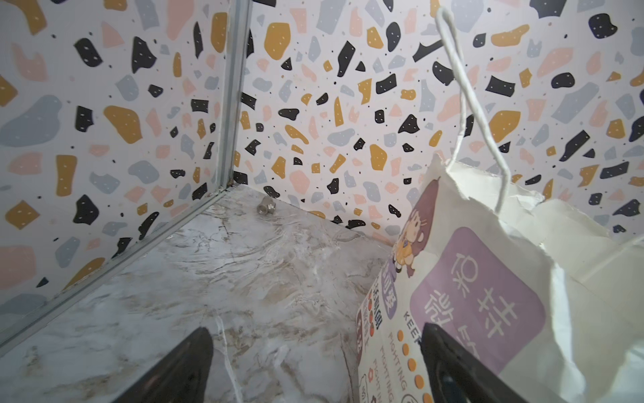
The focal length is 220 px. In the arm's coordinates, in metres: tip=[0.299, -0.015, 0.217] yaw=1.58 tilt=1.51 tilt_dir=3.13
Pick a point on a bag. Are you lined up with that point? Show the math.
Bag: at (470, 285)
Spot straight below the gripper: below the image
Gap right in the image ≈ 0.101 m
Gap up in the image ≈ 0.046 m
Image right, in the arm's axes = (cos(yaw), sin(yaw)) = (cos(1.58), sin(1.58)) = (-0.009, 1.000)
Image up, in the arm's axes = (-sin(yaw), cos(yaw)) = (-1.000, -0.009)
Move = gap right · image right + gap up · image up = 0.101 · (-0.009, 1.000) + 0.046 · (-1.000, -0.009) = (-0.047, 0.101) m
Goal = tip + move = (0.299, -0.015) + (-0.047, 0.101) = (0.252, 0.086) m
Distance to move = √((-0.047)² + 0.101²) = 0.111 m
Lined up (within 0.02 m)? 0.111 ≥ 0.02, so no
